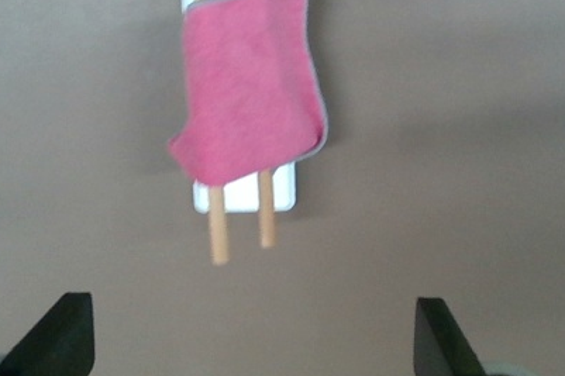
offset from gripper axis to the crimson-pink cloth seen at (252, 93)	21 mm to the left, then 60 mm up
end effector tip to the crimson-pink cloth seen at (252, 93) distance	294 mm
